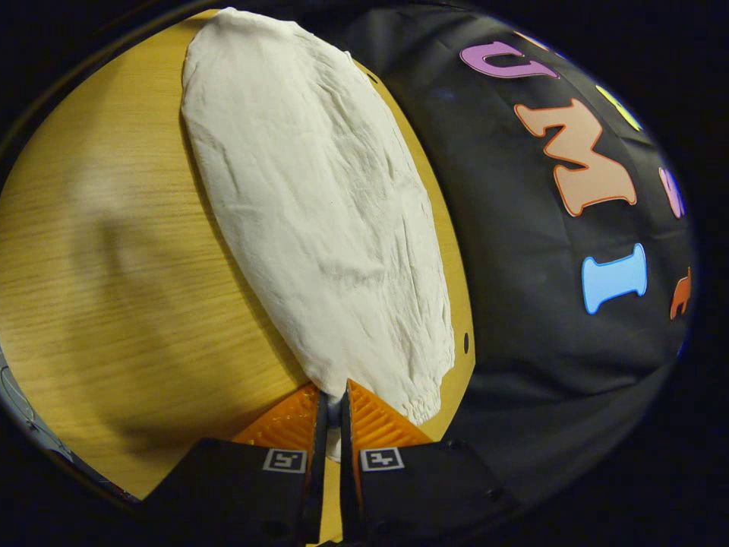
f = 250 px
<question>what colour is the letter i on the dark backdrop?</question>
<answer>the letter i is light blue.</answer>
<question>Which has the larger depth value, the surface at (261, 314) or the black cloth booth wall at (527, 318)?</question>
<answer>black cloth booth wall at (527, 318)</answer>
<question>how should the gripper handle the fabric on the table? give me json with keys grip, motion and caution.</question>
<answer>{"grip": "pinch the near edge gently but firmly", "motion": "lift slowly, then move it smoothly", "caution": "avoid snagging or dragging it across the table"}</answer>
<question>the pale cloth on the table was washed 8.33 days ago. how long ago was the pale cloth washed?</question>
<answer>it was washed 8.33 days ago.</answer>
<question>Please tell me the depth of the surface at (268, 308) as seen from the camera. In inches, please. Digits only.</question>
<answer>4.2</answer>
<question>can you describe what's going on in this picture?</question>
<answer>a gripper with orange ribbed fingers is at the near end of a piece of pale, wrinkled cloth lying on a wood-grain table. behind the table there's a dark, creased backdrop with colourful letters on it. the whole view is round with dark corners, like a fisheye lens.</answer>
